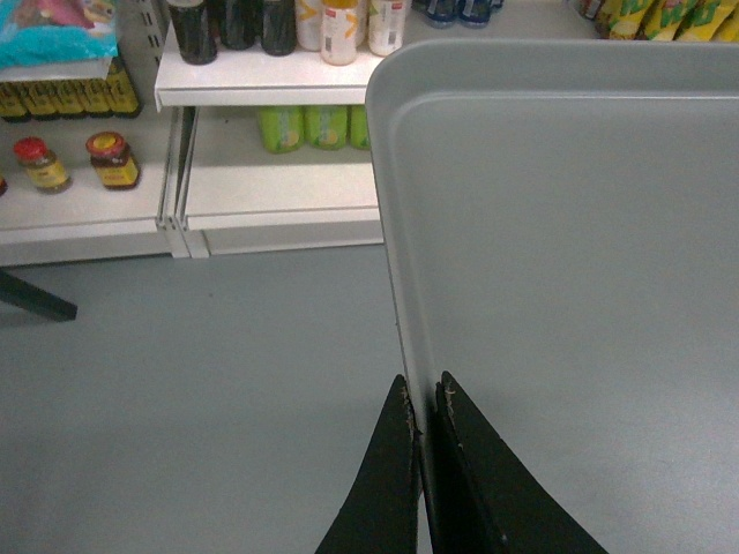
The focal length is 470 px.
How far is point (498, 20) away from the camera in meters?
1.027

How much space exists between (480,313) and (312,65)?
874 millimetres

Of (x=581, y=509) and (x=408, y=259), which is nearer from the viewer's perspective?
(x=581, y=509)

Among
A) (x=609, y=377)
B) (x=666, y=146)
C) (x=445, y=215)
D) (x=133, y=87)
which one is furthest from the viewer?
(x=133, y=87)

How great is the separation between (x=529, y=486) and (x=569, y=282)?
0.232 feet

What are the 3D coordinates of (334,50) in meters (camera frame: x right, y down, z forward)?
(-0.080, -0.432, 0.846)

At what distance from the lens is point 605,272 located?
12.7 centimetres

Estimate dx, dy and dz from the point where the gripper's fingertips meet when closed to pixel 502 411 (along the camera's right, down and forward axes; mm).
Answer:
(19, 5, 3)

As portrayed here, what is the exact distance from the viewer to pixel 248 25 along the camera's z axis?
85.5cm

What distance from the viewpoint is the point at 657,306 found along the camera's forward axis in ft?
0.400

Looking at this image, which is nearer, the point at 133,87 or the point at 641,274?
the point at 641,274

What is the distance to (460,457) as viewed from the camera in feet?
0.247

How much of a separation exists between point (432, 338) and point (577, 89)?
0.117 meters

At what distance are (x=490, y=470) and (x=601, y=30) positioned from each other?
1.202 metres

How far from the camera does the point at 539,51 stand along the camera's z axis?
15.6 cm

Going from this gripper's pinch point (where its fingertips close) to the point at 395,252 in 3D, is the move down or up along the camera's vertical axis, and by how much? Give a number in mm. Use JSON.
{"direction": "up", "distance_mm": 31}

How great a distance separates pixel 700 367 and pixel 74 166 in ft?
3.996

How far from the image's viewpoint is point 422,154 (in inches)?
5.75

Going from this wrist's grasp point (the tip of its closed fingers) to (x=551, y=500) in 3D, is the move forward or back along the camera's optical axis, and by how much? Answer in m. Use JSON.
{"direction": "back", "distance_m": 0.035}

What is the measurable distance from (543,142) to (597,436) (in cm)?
9.8

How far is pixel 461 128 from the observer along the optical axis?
154 mm

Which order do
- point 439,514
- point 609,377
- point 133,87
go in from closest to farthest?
point 439,514 → point 609,377 → point 133,87

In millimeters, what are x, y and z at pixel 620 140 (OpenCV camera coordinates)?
(84, -51, 160)

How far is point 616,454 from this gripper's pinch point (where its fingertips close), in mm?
45

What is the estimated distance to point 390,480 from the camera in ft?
0.226

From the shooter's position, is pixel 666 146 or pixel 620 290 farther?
pixel 666 146

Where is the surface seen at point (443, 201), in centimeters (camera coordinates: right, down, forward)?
(1.9, -2.5, 13.7)
